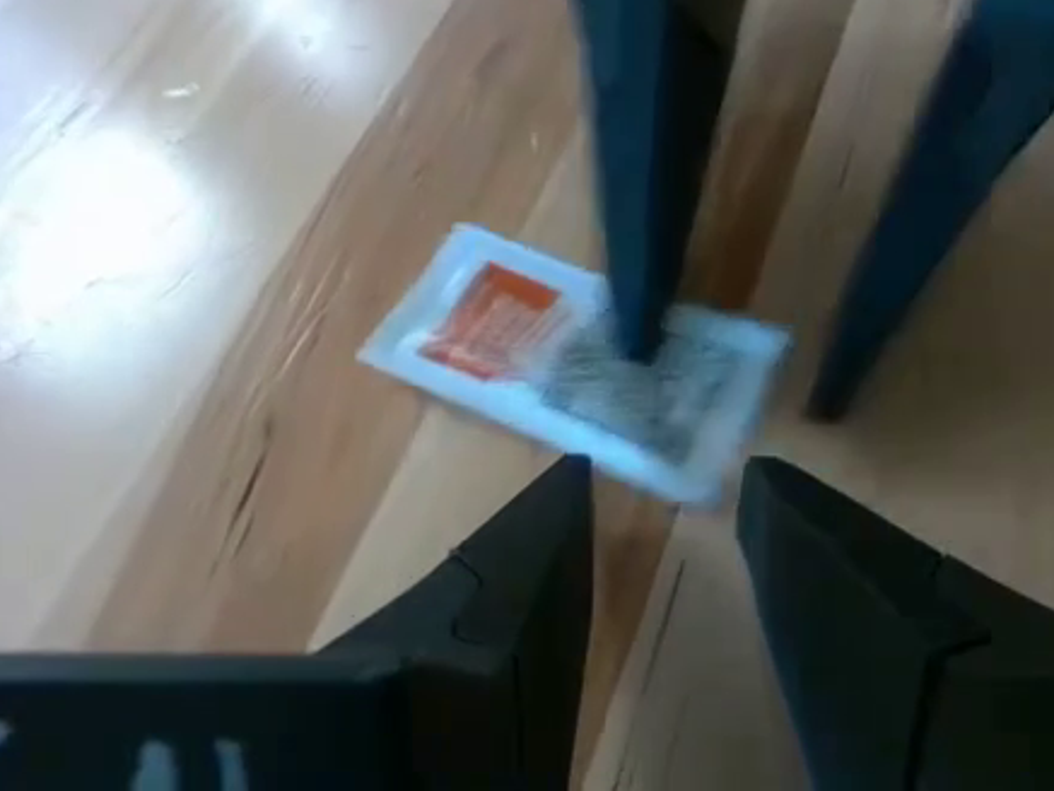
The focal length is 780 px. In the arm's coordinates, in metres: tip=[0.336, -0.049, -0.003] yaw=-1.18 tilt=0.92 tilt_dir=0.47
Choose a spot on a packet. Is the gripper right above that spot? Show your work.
Packet: pixel (495, 341)
Where the gripper would land: (683, 501)
Gap right in the image ≈ -0.028 m
Gap up in the image ≈ 0.027 m
Image right, in the arm's axes = (cos(yaw), sin(yaw)) = (cos(-1.18), sin(-1.18)) = (0.381, -0.925)
Image up, in the arm's axes = (-sin(yaw), cos(yaw)) = (0.925, 0.381)
Move = gap right * image right + gap up * image up = -0.028 * (0.381, -0.925) + 0.027 * (0.925, 0.381) = (0.014, 0.036) m
Goal = tip + move = (0.336, -0.049) + (0.014, 0.036) = (0.350, -0.013) m
Length of the move = sqrt(0.014^2 + 0.036^2) = 0.039 m
Lined up (within 0.02 m)? 0.039 >= 0.02, so no
